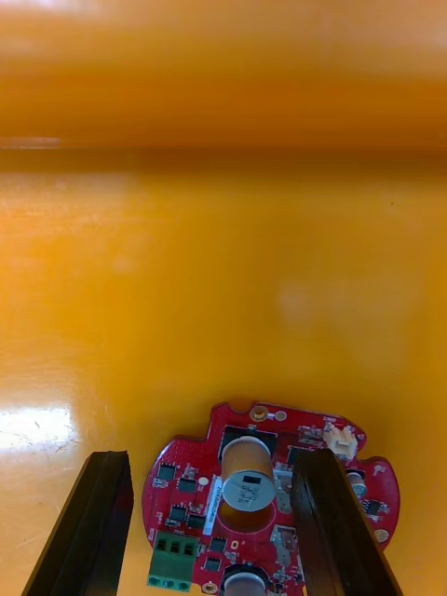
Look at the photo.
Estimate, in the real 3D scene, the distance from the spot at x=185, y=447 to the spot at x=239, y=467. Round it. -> Roughly 2 centimetres.
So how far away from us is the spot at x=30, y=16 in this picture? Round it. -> Roughly 8 centimetres.
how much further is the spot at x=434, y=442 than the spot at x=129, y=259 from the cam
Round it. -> Roughly 4 centimetres.
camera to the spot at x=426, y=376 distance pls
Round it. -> Roughly 13 centimetres.
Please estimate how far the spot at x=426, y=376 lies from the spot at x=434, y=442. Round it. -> Roughly 3 centimetres.
